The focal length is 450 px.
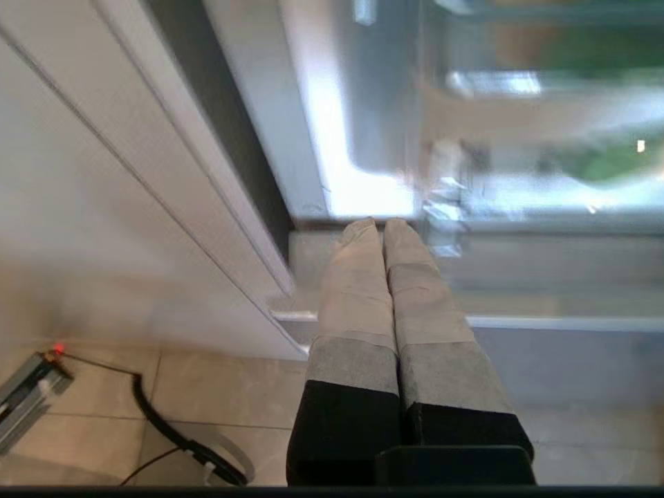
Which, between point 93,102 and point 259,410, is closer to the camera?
point 93,102

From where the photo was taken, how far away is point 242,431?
95.1cm

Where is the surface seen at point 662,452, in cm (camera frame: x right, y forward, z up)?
(66.4, 87.7, -41.0)

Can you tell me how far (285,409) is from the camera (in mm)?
963

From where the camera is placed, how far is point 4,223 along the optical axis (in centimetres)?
35.5

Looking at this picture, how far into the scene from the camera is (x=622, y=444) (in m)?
0.886

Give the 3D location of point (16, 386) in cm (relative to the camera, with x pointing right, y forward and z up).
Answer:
(-62.4, 89.7, -27.2)

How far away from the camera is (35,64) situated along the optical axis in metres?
0.201

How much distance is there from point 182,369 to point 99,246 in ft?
2.240

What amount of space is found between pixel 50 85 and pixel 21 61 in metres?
0.015

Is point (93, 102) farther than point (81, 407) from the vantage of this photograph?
No

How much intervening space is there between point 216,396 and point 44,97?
865 mm

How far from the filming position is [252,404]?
0.971 m

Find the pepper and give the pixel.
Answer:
[604,162]

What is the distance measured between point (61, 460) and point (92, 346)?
0.751ft

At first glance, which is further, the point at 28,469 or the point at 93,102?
the point at 28,469

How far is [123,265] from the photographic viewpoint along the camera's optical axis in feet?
1.453

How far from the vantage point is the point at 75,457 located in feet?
2.957
